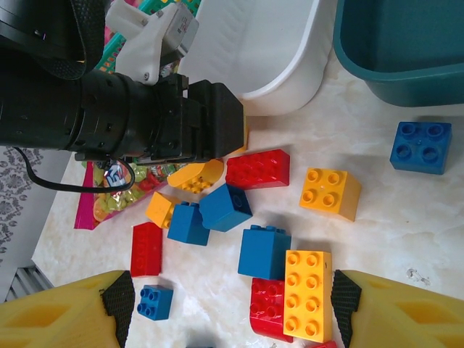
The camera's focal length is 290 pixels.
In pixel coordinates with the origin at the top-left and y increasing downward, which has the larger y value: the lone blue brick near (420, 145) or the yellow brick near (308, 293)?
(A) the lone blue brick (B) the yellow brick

(B) the yellow brick

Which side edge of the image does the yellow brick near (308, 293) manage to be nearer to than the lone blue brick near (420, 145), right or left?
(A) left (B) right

(A) left

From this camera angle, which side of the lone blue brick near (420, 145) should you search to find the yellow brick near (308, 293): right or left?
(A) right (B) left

(B) left

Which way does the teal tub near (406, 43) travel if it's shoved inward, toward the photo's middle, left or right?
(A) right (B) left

(B) left

